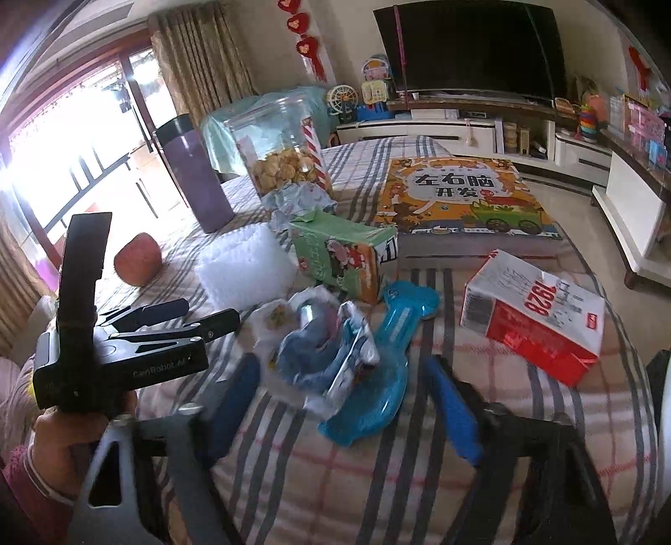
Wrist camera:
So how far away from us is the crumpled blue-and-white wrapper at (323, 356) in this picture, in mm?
Roughly 110 millimetres.
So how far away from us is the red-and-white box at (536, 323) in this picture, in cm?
Maybe 9.8 centimetres.
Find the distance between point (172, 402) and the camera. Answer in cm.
Maybe 15.8 centimetres.
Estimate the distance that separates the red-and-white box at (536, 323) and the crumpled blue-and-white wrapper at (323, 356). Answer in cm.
It comes to 10.4 centimetres.
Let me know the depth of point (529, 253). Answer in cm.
Around 15.8 centimetres.
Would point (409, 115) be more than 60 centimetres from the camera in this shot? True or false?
true
